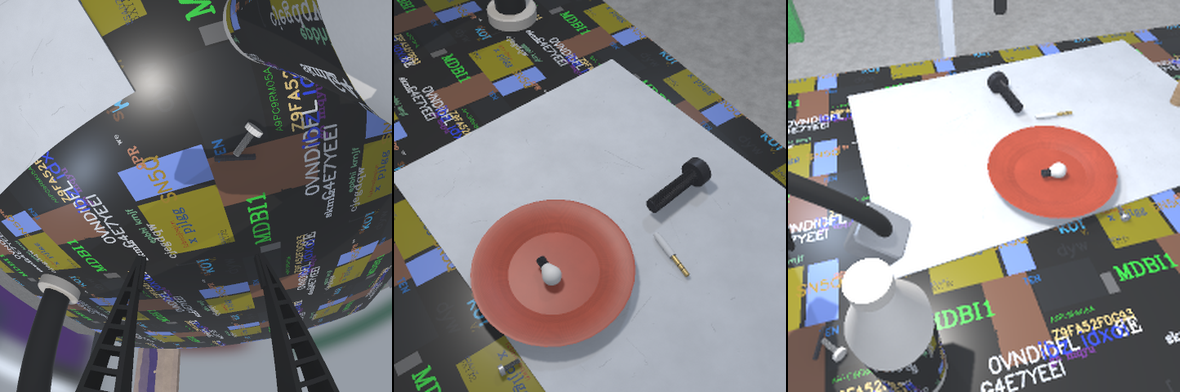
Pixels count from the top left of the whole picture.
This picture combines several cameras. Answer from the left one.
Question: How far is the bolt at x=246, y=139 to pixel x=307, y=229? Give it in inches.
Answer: Close to 5.9 in.

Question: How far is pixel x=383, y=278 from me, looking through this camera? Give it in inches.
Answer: Depth: 14.8 in.

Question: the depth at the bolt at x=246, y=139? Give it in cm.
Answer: Around 15.8 cm.

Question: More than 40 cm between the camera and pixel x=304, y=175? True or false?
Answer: False

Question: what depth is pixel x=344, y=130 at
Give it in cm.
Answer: That's 15.9 cm.

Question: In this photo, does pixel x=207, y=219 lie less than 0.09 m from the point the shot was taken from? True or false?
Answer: False

